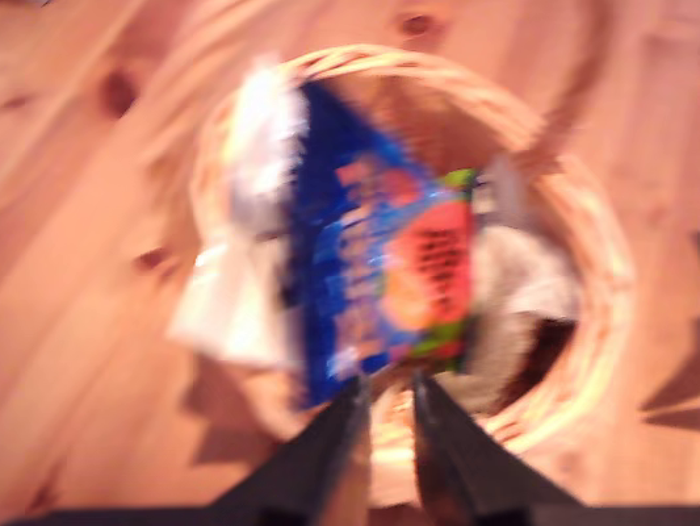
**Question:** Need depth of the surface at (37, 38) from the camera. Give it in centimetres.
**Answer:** Looks like 46.8 centimetres.

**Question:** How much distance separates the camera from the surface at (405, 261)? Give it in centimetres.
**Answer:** Looks like 25.7 centimetres.

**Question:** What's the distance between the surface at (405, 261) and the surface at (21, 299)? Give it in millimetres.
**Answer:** About 259 millimetres apart.

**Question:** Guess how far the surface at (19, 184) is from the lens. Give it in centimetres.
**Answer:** About 41.4 centimetres.

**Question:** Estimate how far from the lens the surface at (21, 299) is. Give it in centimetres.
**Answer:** Depth: 37.9 centimetres.

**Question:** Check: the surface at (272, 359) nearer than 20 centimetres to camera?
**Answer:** no

